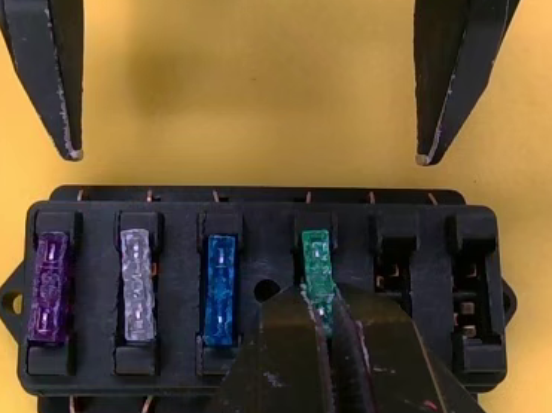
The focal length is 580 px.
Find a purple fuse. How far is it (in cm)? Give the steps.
Pixel: (48, 327)
Edge pixels: (47, 343), (54, 232)
Size in the image = sqrt((54 - 47)^2 + (343 - 232)^2) = 111 px
Actual size: about 2.1 cm
Depth = focal length * actual size / size in the image = 580 * 2.1 / 111 = 11.0 cm
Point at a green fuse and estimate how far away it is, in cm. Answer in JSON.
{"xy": [319, 272], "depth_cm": 10.5}
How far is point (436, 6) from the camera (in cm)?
11.6
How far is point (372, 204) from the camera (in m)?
0.117
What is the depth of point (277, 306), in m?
0.087
